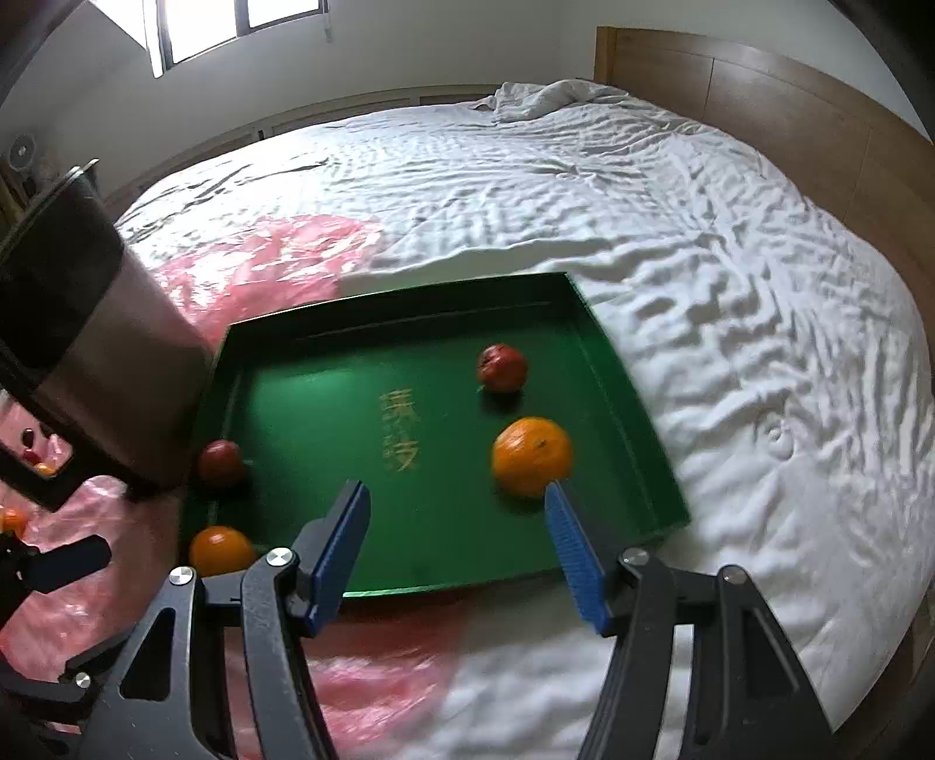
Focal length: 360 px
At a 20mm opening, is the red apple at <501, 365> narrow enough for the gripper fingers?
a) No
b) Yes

a

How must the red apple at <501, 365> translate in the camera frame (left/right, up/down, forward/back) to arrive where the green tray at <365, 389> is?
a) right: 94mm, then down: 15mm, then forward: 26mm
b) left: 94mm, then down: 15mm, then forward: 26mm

b

